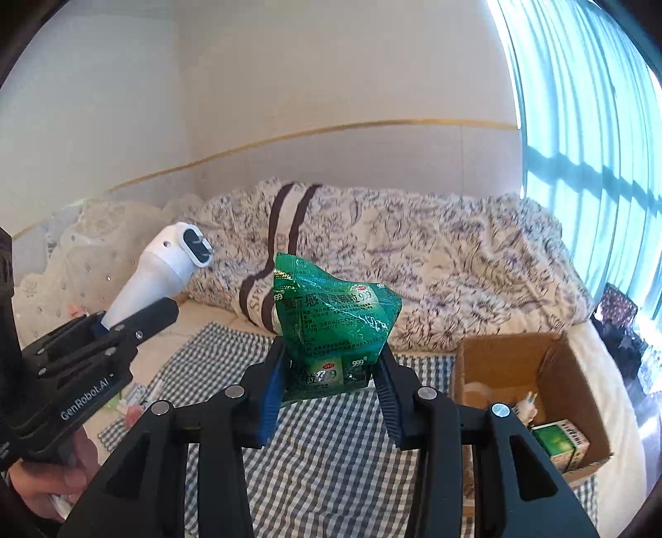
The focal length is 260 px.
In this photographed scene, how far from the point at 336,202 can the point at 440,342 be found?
61.6 cm

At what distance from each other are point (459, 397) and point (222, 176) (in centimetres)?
172.6

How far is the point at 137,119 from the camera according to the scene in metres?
1.05

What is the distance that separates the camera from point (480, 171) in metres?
1.01

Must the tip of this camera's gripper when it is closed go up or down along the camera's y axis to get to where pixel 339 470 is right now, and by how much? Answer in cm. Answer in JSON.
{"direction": "down", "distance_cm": 29.1}

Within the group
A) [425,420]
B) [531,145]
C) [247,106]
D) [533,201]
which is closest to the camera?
[425,420]

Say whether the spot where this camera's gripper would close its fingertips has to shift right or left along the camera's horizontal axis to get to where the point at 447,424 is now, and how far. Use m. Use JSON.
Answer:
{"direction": "right", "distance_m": 0.032}

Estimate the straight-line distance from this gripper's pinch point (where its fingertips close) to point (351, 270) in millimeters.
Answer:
664

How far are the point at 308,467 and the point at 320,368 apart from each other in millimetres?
393

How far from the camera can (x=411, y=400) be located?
2.93 inches

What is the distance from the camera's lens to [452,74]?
82.6 cm

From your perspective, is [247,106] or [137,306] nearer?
[137,306]

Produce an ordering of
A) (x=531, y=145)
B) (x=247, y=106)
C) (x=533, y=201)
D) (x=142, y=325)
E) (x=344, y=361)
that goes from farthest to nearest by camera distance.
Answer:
(x=247, y=106) > (x=531, y=145) > (x=533, y=201) > (x=142, y=325) > (x=344, y=361)

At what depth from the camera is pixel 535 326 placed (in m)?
0.45

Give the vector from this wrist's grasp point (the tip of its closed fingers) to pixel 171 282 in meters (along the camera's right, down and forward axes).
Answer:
(-0.111, -0.033, 0.023)

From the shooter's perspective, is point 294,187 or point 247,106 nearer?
point 294,187

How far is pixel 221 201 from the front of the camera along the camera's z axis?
103.0cm

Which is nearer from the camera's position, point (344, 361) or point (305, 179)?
point (344, 361)

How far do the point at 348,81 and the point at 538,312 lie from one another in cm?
128.3

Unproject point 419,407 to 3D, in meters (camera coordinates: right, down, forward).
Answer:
(0.028, 0.041, 0.071)

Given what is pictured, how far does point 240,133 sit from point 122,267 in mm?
1048

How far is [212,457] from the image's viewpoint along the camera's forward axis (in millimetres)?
47

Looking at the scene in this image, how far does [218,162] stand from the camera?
1463mm

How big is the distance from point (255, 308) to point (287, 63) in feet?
4.39

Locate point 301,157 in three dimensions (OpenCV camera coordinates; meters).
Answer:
(-0.163, -0.662, 1.289)

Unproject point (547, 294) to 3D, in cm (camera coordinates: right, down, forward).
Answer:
(53.1, 3.9, 45.9)

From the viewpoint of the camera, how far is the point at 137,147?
1111mm
